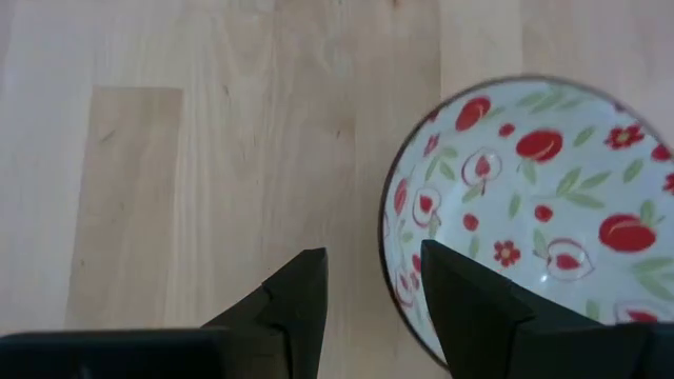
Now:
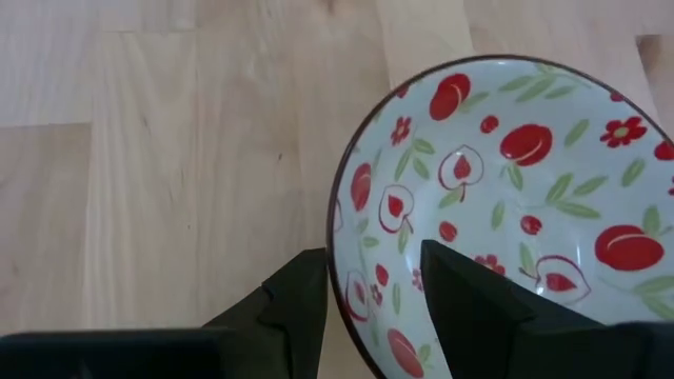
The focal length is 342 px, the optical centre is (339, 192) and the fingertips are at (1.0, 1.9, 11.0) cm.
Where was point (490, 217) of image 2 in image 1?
[507, 207]
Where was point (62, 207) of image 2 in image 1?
[157, 160]
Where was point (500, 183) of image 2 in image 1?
[516, 178]
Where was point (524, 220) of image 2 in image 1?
[538, 209]
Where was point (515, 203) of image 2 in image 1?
[529, 195]
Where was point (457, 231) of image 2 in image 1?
[478, 221]
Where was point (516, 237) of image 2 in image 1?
[530, 224]
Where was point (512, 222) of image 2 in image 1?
[527, 211]
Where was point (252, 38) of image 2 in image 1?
[322, 23]
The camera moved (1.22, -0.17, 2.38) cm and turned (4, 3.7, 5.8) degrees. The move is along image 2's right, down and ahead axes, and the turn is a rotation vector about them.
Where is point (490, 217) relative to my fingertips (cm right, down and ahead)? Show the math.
Match in image 1: (507, 207)
Lens distortion: small
Without the rotation = (507, 207) rotated by (-4, -3.7, -5.8) degrees = (483, 215)
Shift in x = 483 − 490 = -7 px, too small to triangulate
Depth by eye ≈ 13.5 cm
Right of the camera = (x − centre x) × depth ÷ focal length = (490 − 339) × 13.5 ÷ 342 = 6.0 cm
Down from the camera = (y − centre y) × depth ÷ focal length = (217 − 192) × 13.5 ÷ 342 = 1.0 cm
From the fingertips = (right, down, depth) − fingertips = (6.0, 1.0, 13.5) − (1.0, 1.9, 11.0) = (5.0, -0.9, 2.5) cm
Would closing now pinch that exact spot? no
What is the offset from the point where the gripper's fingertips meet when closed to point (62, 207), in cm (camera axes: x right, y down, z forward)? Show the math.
Match in image 1: (157, 160)
Lens distortion: small
Without the rotation = (157, 160) rotated by (-4, -3.7, -5.8) degrees = (127, 204)
Shift in x = 127 − 62 = 65 px
Pixels from centre = 127 − 339 = -212 px
Depth = (focal length × move right − pixels from centre × move ahead) ÷ shift = (342 × 1.22 − (-212) × 2.38) ÷ 65 = (417.24 − (-504.56)) ÷ 65 = 921.8 ÷ 65 = 14.2 cm
Right of the camera ≈ -11.7 cm
Down from the camera ≈ 0.6 cm
From the fingertips = (right, down, depth) − fingertips = (-11.7, 0.6, 14.2) − (1.0, 1.9, 11.0) = (-12.7, -1.3, 3.2) cm
Would closing now pinch that exact spot? no
